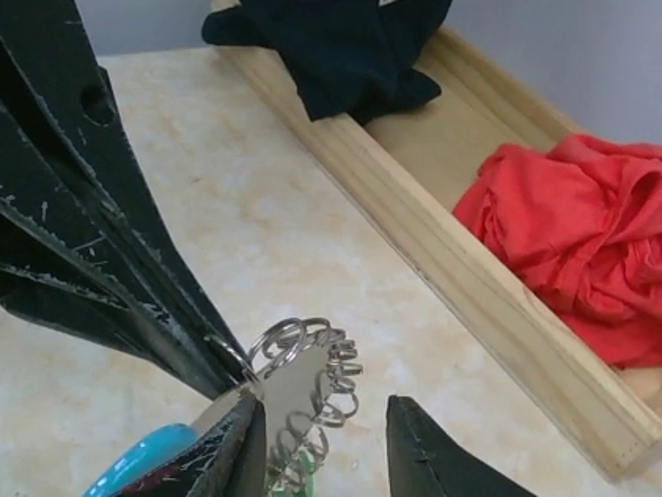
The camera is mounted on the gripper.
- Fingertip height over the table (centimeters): 19
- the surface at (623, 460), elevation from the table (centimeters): 2
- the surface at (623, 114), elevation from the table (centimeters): 7
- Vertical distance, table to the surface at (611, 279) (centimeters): 6
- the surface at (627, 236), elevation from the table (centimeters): 8
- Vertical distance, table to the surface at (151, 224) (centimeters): 21
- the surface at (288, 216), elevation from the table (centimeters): 0
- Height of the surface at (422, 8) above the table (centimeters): 10
